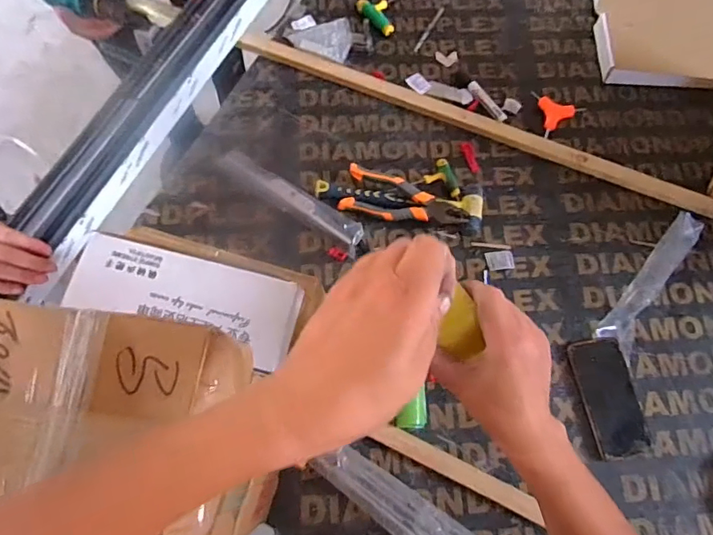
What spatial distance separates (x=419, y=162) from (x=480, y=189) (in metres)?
0.113

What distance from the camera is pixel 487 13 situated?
0.924 m

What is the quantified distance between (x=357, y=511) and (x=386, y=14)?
2.775 feet

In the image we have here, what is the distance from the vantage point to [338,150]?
81.4 centimetres

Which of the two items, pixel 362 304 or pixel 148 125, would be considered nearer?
pixel 362 304

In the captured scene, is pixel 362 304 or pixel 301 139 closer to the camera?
pixel 362 304

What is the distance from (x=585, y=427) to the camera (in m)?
0.649

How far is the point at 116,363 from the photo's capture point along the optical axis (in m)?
0.347

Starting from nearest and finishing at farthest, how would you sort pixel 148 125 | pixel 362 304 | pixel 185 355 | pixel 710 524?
pixel 362 304
pixel 185 355
pixel 710 524
pixel 148 125

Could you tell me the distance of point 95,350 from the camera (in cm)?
34.8

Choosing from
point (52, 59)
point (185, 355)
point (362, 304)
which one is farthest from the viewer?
point (52, 59)

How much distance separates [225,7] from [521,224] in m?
0.609

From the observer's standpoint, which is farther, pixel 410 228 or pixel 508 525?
pixel 410 228

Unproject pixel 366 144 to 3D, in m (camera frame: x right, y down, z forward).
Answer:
(0.019, -0.202, 0.821)

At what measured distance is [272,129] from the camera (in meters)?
0.832

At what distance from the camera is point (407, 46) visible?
90.5cm

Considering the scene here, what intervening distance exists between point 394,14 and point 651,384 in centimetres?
77.4

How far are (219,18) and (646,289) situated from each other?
2.614 ft

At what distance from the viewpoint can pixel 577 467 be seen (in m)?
0.381

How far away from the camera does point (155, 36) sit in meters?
0.803

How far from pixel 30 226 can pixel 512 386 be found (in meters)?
0.659

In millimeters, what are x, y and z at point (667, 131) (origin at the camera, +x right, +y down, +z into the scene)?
(535, -232, 827)

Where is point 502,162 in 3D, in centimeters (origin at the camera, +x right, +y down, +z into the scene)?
(24.1, -17.2, 80.5)
